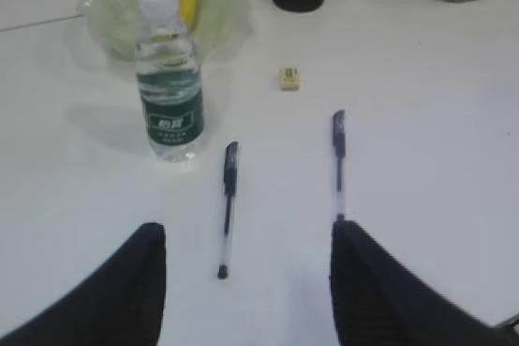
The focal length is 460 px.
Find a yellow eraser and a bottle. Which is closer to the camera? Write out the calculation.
Yellow eraser: pixel (289, 73), depth ≈ 56.6 cm
Bottle: pixel (168, 64), depth ≈ 39.5 cm
Comparison: 39.5 < 56.6
Closer to the camera: bottle
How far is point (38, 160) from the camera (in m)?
0.477
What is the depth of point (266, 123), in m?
0.521
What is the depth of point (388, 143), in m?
0.500
